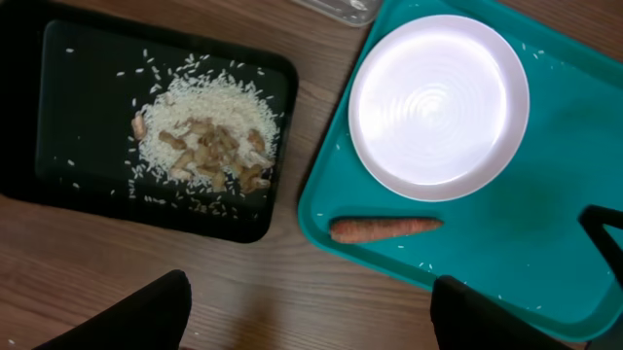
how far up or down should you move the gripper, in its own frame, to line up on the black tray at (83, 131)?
Down by 3.1 cm.
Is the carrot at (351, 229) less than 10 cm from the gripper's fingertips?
No.
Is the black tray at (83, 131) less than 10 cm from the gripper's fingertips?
No.
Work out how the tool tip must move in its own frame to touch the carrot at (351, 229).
Right by 4.2 cm, then down by 12.9 cm, then forward by 20.8 cm.
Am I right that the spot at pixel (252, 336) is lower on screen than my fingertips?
Yes.
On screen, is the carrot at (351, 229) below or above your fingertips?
Above.
